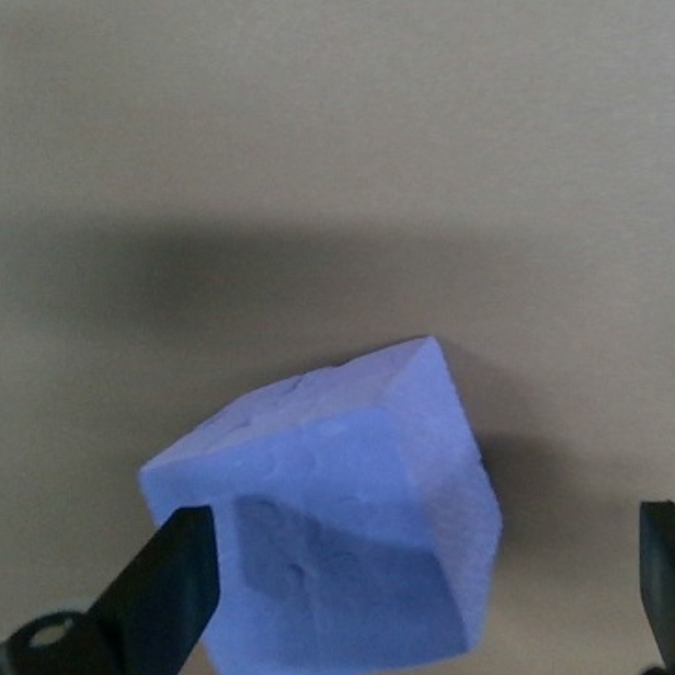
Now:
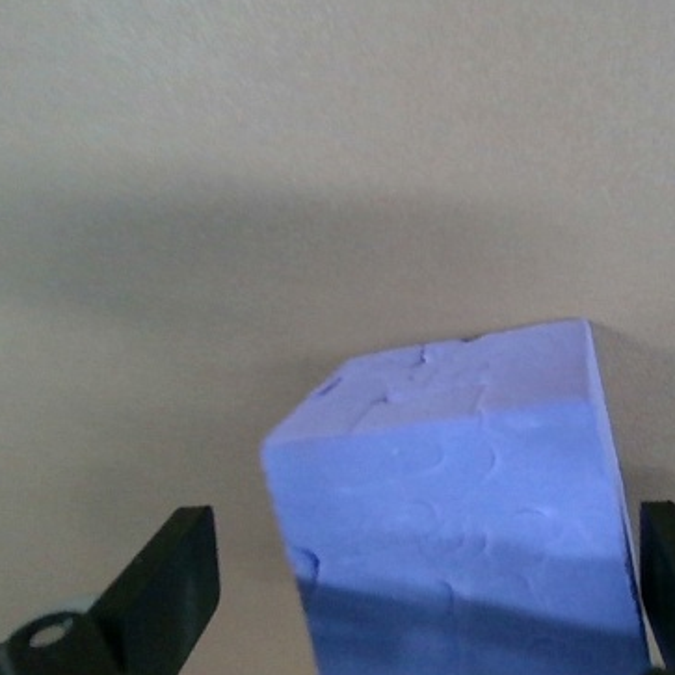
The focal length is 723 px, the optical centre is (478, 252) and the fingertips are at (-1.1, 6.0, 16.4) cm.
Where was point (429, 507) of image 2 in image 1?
[272, 506]
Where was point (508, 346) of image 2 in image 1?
[359, 366]
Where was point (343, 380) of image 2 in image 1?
[228, 411]
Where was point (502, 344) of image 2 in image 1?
[356, 365]
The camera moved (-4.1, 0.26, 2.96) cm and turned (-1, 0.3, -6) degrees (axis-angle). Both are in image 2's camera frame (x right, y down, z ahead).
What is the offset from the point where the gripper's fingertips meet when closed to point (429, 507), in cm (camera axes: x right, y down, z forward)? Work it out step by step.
Same point in image 1: (272, 506)
Lens distortion: small
Corrected for the turn = (272, 506) rotated by (1, -0.3, 6) degrees = (244, 469)
Parallax in x = 244 - 429 = -185 px
Pixels from centre = 244 - 478 = -234 px
Depth = (focal length × move right - pixels from centre × move ahead) / parallax = (723 × (-4.1) - (-234) × 2.96) / (-185) = (-2964.3 - (-692.64)) / (-185) = -2271.66 / (-185) = 12.3 cm
Right of the camera = (x - centre x) × depth / focal length = (429 - 478) × 12.3 / 723 = -0.8 cm
Down from the camera = (y - centre y) × depth / focal length = (507 - 252) × 12.3 / 723 = 4.3 cm
From the fingertips = (right, down, depth) - fingertips = (-0.8, 4.3, 12.3) - (-1.1, 6.0, 16.4) = (0.3, -1.7, -4.1) cm
Between the fingers? no
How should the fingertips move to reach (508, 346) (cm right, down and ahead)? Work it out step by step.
Same point in image 1: (359, 366)
Lens distortion: small
Corrected for the turn = (359, 366) rotated by (1, -0.3, 6) degrees = (345, 340)
Parallax in x = 345 - 508 = -163 px
Pixels from centre = 345 - 478 = -133 px
Depth = (focal length × move right - pixels from centre × move ahead) / parallax = (723 × (-4.1) - (-133) × 2.96) / (-163) = (-2964.3 - (-393.68)) / (-163) = -2570.62 / (-163) = 15.8 cm
Right of the camera = (x - centre x) × depth / focal length = (508 - 478) × 15.8 / 723 = 0.7 cm
Down from the camera = (y - centre y) × depth / focal length = (346 - 252) × 15.8 / 723 = 2.1 cm
From the fingertips = (right, down, depth) - fingertips = (0.7, 2.1, 15.8) - (-1.1, 6.0, 16.4) = (1.8, -3.9, -0.6) cm
Between the fingers? no
